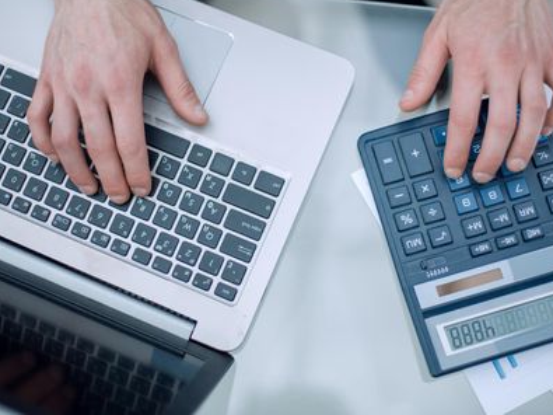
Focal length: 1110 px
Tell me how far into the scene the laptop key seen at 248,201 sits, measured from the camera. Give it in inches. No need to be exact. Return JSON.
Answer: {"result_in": 34}
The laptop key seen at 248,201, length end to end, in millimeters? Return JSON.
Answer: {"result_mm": 40}
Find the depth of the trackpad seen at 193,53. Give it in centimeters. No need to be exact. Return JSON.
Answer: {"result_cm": 90}
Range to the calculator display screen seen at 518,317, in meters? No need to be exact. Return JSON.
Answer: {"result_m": 0.86}
